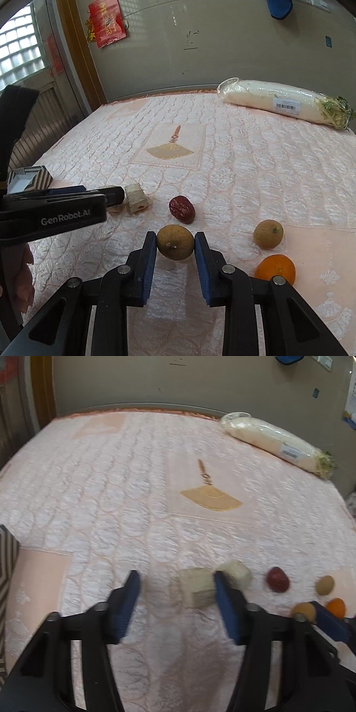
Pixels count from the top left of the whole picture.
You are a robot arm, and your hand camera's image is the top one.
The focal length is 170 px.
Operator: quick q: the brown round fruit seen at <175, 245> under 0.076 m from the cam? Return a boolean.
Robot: false
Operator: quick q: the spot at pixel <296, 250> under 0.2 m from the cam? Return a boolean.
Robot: true
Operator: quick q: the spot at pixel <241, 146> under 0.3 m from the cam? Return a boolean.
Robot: true
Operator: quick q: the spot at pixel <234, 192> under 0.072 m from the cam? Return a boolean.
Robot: false
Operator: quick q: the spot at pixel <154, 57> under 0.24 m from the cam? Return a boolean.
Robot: false
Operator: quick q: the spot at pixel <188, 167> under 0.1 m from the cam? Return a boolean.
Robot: false
